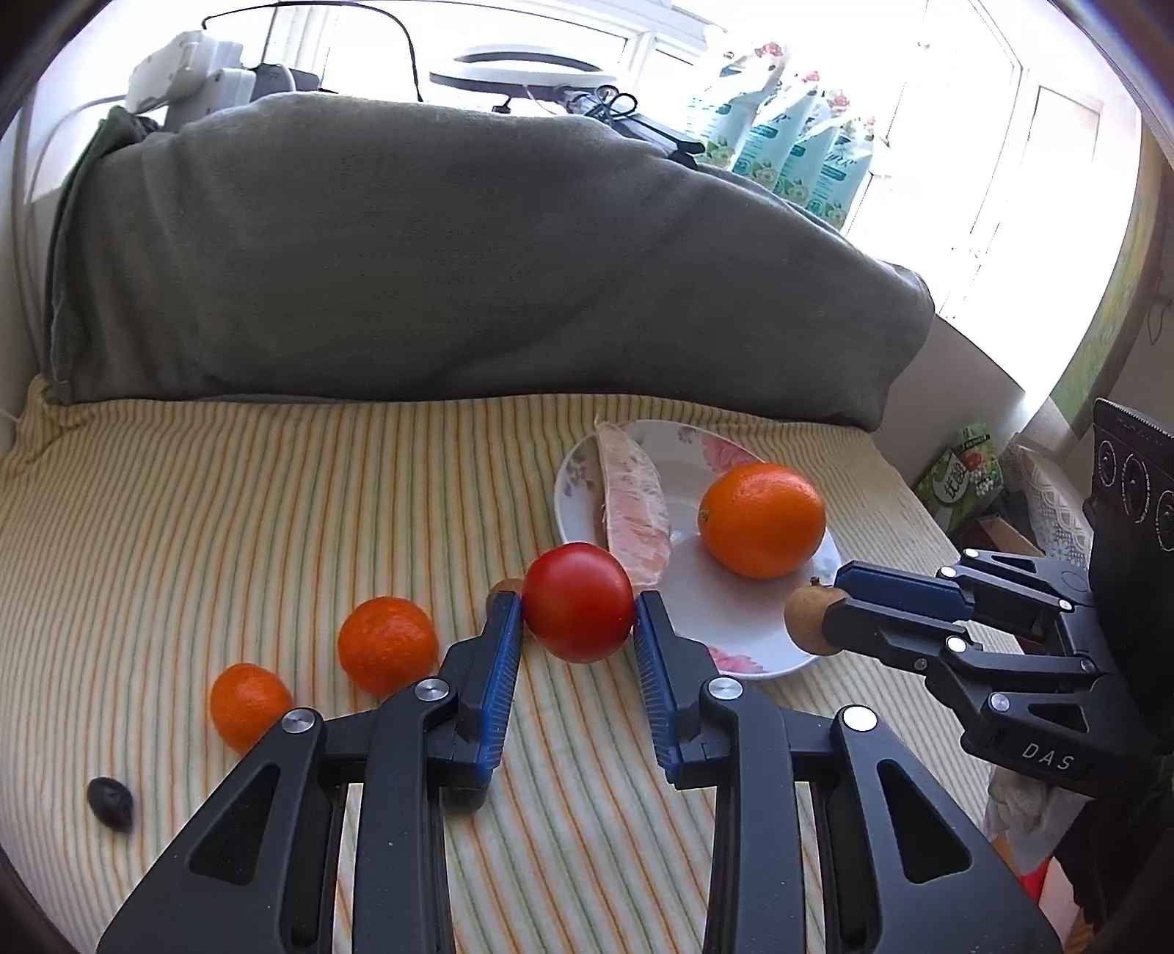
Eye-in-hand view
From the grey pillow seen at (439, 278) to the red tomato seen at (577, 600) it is 203 mm.
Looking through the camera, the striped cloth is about 183 mm away.
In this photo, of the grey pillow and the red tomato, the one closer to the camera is the red tomato.
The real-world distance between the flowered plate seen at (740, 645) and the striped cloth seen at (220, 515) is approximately 277 mm.
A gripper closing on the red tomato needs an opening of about 29 mm.
